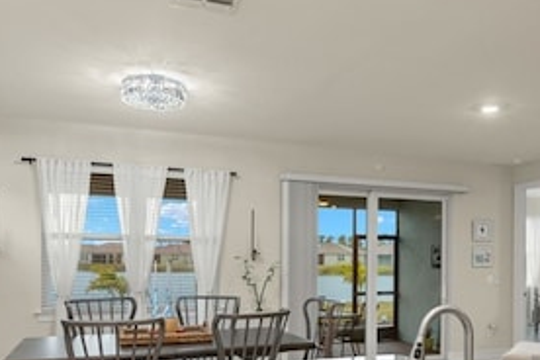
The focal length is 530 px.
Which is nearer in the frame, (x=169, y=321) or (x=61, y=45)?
(x=61, y=45)

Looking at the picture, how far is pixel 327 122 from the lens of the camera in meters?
5.16

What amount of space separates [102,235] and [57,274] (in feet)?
1.85

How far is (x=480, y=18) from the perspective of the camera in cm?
294

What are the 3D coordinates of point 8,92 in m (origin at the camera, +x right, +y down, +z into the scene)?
(-2.05, -0.64, 4.60)

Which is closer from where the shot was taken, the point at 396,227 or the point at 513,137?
the point at 513,137

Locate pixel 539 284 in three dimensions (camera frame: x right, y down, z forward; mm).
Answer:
(3674, 1421, 6684)

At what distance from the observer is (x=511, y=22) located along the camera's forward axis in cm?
297

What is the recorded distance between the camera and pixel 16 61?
3882mm

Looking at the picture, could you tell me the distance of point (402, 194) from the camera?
260 inches

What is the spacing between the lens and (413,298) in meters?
6.78

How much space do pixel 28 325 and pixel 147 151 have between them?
205cm

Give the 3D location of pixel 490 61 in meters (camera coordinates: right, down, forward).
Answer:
(1.47, -0.76, 3.52)

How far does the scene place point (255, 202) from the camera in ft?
19.3

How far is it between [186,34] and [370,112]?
204 cm

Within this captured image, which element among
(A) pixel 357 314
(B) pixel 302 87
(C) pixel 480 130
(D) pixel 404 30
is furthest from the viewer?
(A) pixel 357 314

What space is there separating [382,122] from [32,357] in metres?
3.54

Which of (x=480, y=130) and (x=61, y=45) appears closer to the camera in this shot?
(x=61, y=45)

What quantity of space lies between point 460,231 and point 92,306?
4520mm

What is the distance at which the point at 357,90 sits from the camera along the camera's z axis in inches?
166

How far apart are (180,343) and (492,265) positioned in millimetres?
4685

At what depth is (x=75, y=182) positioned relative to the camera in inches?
211

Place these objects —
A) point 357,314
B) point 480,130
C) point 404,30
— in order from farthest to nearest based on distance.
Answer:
point 357,314, point 480,130, point 404,30
